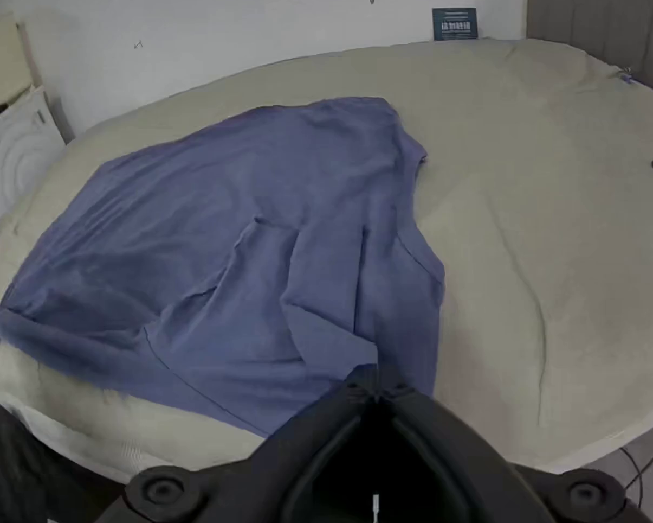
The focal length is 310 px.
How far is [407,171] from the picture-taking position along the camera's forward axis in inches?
11.85

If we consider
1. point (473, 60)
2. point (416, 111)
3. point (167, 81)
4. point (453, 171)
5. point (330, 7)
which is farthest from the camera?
point (167, 81)

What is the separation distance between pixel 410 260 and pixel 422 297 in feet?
0.10

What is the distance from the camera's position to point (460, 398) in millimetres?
169

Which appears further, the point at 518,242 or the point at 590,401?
the point at 518,242

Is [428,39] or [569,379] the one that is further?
[428,39]

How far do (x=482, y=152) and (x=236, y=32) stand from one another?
1.11 meters

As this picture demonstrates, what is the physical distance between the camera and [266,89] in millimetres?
679

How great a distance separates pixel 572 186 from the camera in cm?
24.4

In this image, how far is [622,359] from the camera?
0.14 meters

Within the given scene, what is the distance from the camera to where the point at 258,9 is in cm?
87.1

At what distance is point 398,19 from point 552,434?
1.24 meters

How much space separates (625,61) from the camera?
1.144 feet

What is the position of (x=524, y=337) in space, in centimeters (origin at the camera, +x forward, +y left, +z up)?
(17.7, -13.2, -5.6)

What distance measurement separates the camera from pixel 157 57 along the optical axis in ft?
3.26

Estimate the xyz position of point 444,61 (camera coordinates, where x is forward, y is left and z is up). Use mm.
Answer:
(587, -264, 473)

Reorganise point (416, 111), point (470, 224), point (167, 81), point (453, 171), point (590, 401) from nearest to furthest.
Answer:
point (590, 401) → point (470, 224) → point (453, 171) → point (416, 111) → point (167, 81)

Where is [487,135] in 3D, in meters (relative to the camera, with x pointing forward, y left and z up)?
(0.330, -0.202, 0.160)

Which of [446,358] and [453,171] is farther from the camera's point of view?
[453,171]

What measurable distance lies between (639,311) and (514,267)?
11.6 cm

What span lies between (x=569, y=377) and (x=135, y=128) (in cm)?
109.6

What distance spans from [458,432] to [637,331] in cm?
21.1

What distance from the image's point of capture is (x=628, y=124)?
0.907 feet
